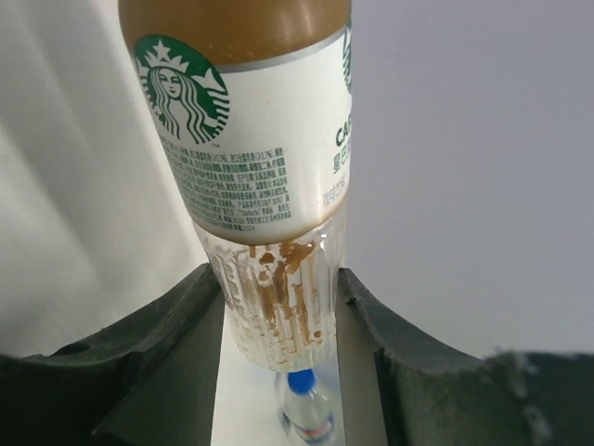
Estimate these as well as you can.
**Estimate the real-world distance between the point at column 62, row 255 and the point at column 419, row 72. [metres] Round it.**
0.20 meters

**Estimate the real-world distance between the point at column 445, row 149 and the point at column 545, row 211. [metres] Round it.**
0.09 meters

**Estimate the real-world distance between the point at column 277, row 235 and the point at column 12, row 147. [metres] Round it.**
0.07 meters

